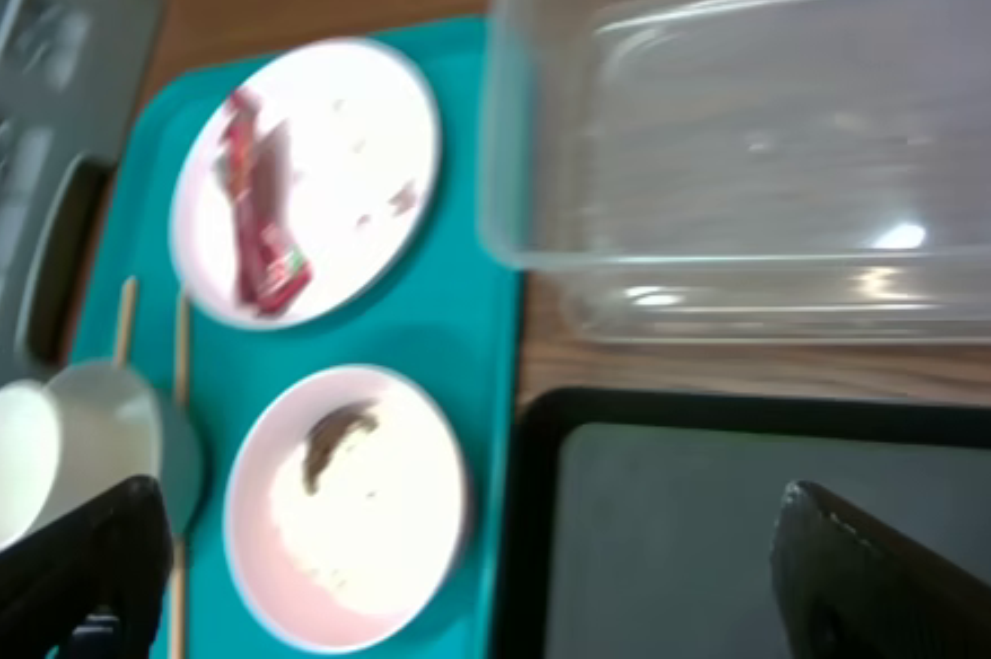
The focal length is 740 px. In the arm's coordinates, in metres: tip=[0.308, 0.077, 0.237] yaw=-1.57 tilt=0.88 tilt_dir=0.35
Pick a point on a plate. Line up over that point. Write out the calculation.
Plate: pixel (341, 91)
Where the gripper would land: (690, 537)
Gap right in the image: about -0.186 m
Gap up in the image: about 0.261 m
Image right, in the arm's axes = (cos(yaw), sin(yaw)) = (cos(-1.57), sin(-1.57)) = (0.001, -1.000)
Image up, in the arm's axes = (-sin(yaw), cos(yaw)) = (1.000, 0.001)
Move = gap right * image right + gap up * image up = -0.186 * (0.001, -1.000) + 0.261 * (1.000, 0.001) = (0.261, 0.186) m
New position = tip + move = (0.308, 0.077) + (0.261, 0.186) = (0.569, 0.263) m
Length of the move = sqrt(0.261^2 + 0.186^2) = 0.320 m
Lined up already (within 0.02 m)? 0.320 >= 0.02, so no
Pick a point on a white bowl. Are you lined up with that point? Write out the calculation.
White bowl: pixel (296, 605)
Where the gripper would land: (690, 537)
Gap right in the image: about -0.170 m
Gap up in the image: about -0.030 m
Image right, in the arm's axes = (cos(yaw), sin(yaw)) = (cos(-1.57), sin(-1.57)) = (0.001, -1.000)
Image up, in the arm's axes = (-sin(yaw), cos(yaw)) = (1.000, 0.001)
Move = gap right * image right + gap up * image up = -0.170 * (0.001, -1.000) + (-0.030) * (1.000, 0.001) = (-0.030, 0.170) m
New position = tip + move = (0.308, 0.077) + (-0.030, 0.170) = (0.278, 0.247) m
Length of the move = sqrt((-0.030)^2 + 0.170^2) = 0.173 m
Lined up (within 0.02 m)? 0.173 >= 0.02, so no
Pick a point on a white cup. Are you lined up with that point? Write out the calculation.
White cup: pixel (71, 434)
Where the gripper would land: (690, 537)
Gap right in the image: about -0.266 m
Gap up in the image: about 0.042 m
Image right, in the arm's axes = (cos(yaw), sin(yaw)) = (cos(-1.57), sin(-1.57)) = (0.001, -1.000)
Image up, in the arm's axes = (-sin(yaw), cos(yaw)) = (1.000, 0.001)
Move = gap right * image right + gap up * image up = -0.266 * (0.001, -1.000) + 0.042 * (1.000, 0.001) = (0.042, 0.266) m
New position = tip + move = (0.308, 0.077) + (0.042, 0.266) = (0.350, 0.343) m
Length of the move = sqrt(0.042^2 + 0.266^2) = 0.269 m
Lined up (within 0.02 m)? 0.269 >= 0.02, so no
